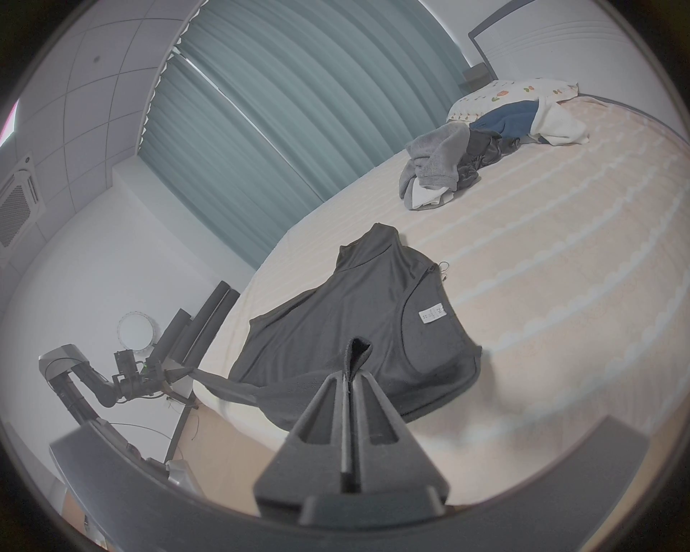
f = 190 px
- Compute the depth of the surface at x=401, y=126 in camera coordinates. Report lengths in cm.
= 116.9
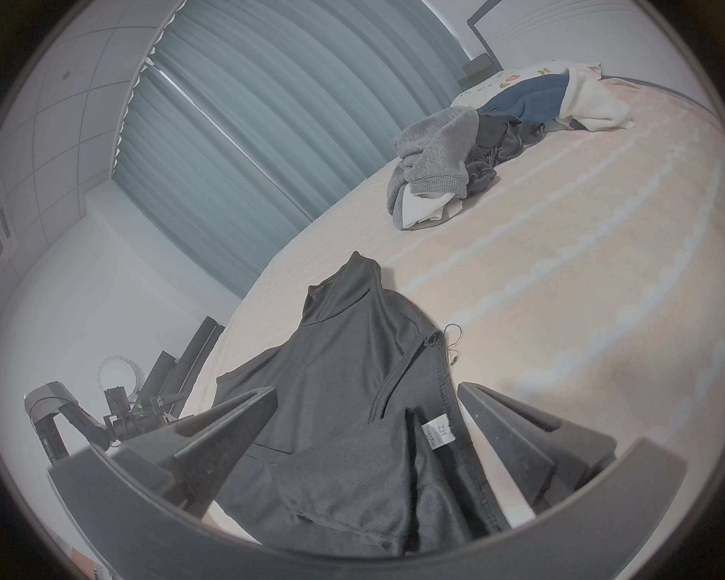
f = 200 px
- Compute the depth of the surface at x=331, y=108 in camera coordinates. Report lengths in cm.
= 104.5
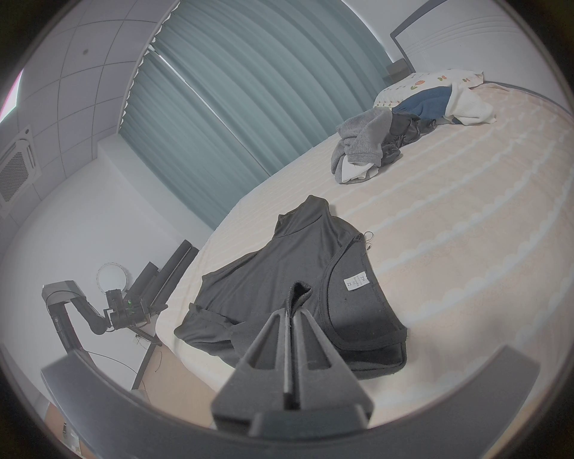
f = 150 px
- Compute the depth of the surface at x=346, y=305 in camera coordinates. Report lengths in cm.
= 18.3
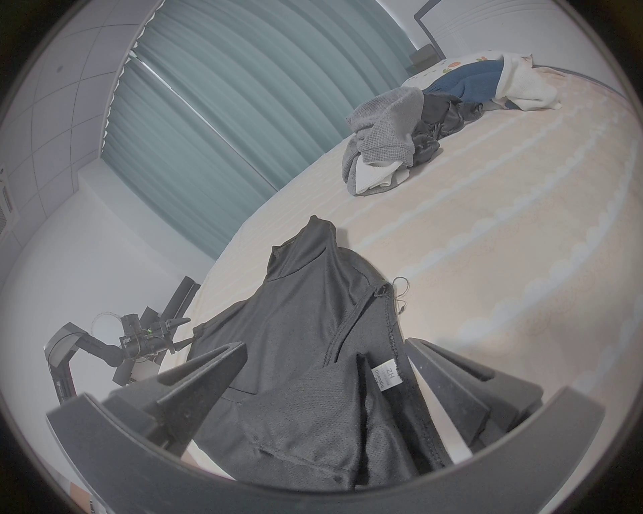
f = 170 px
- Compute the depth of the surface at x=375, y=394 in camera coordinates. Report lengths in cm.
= 10.5
